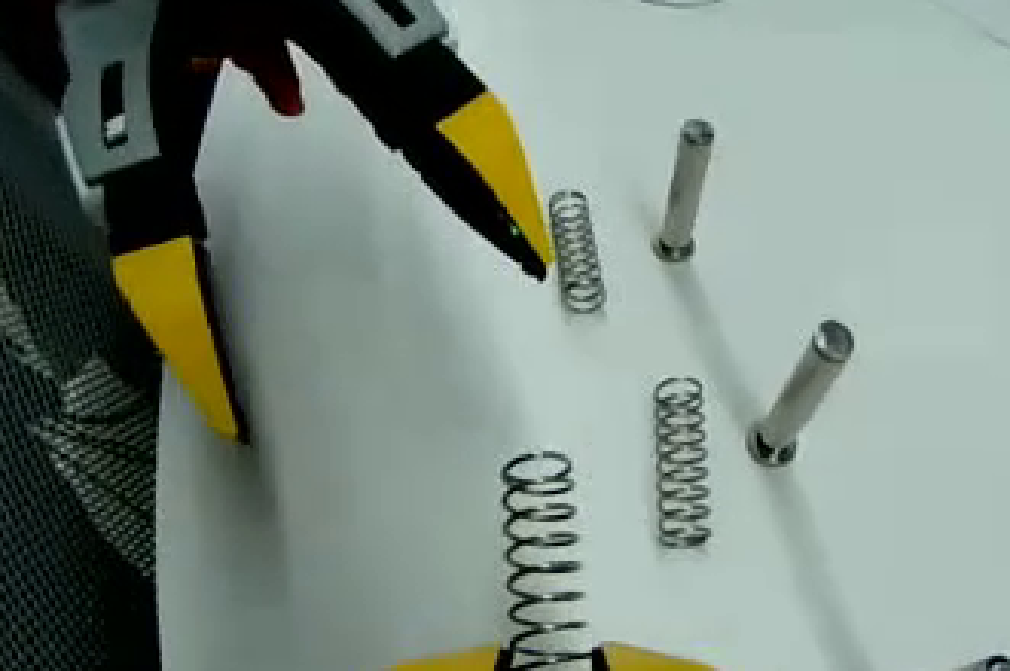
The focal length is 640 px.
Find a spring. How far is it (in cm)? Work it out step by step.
Position in the image: (538, 513)
Edge pixels: (506, 576), (579, 572)
Span in the image = sqrt((579 - 506)**2 + (576 - 572)**2) = 73 px
Physical span ~ 2.1 cm
Distance = focal length * physical span / span in the image = 640 * 2.1 / 73 = 18.4 cm
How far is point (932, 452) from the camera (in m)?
0.196
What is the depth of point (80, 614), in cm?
15.8
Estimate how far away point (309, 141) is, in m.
0.293
